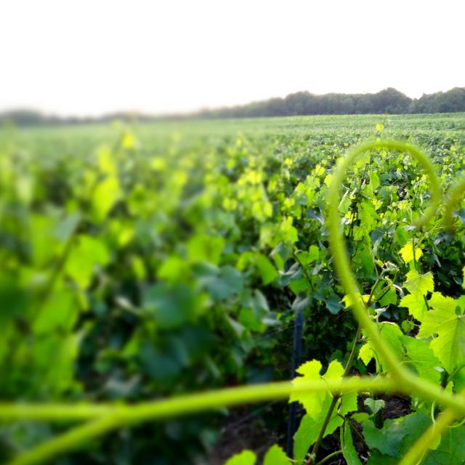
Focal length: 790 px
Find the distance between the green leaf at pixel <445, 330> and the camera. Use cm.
100.8 cm.
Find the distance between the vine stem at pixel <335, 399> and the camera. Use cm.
95.4 cm.
